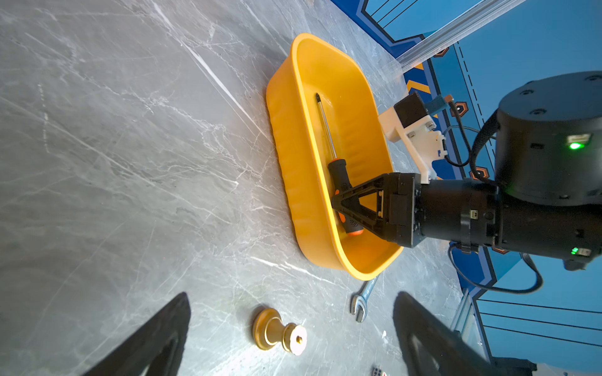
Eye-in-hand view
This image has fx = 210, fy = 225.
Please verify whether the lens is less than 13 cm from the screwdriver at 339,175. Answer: nope
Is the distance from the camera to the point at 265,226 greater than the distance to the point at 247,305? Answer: yep
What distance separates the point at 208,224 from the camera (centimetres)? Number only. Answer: 17.7
